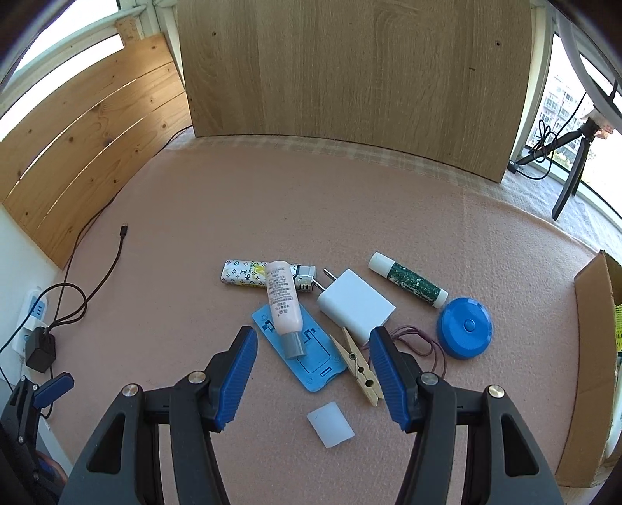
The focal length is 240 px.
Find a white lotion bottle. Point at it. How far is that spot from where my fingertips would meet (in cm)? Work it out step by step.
Where the fingertips would meet: at (314, 335), depth ≈ 12.9 cm
White lotion bottle: at (279, 281), depth ≈ 17.3 cm
Forward = object depth - fingertip depth = 17.3 - 12.9 = 4.4 cm
Right of the fingertips ≈ -2.5 cm
Down from the fingertips ≈ -2.8 cm
Total distance = √(forward² + right² + down²) = √(4.4² + (-2.5)² + (-2.8)²) = 5.8 cm
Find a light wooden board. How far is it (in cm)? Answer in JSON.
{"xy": [424, 77], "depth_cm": 20.4}
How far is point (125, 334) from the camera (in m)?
0.19
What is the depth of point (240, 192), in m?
0.27
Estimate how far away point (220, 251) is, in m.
0.23
